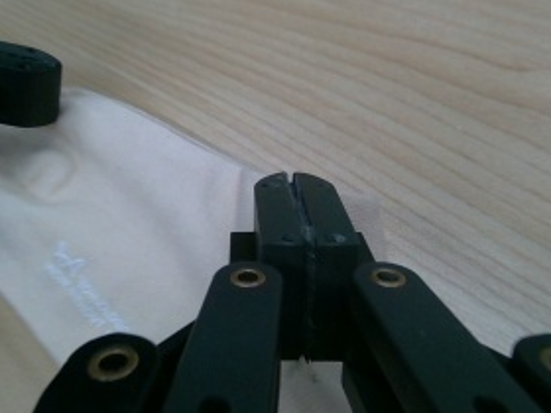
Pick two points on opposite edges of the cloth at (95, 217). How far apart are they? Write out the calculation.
Physical size ≈ 9.0 cm
Endpoints: (36, 335), (147, 114)
Size in the image = √((147 - 36)² + (335 - 114)²) = 247 px
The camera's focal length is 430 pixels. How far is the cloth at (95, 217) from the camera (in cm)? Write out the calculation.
Depth = focal length × physical size / size in the image = 430 × 9.0 / 247 = 15.7 cm
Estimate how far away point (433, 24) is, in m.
0.17
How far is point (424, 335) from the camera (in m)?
0.06
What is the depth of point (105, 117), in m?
0.18
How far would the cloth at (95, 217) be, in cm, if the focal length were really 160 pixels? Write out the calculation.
Depth = focal length × physical size / size in the image = 160 × 9.0 / 247 = 5.8 cm
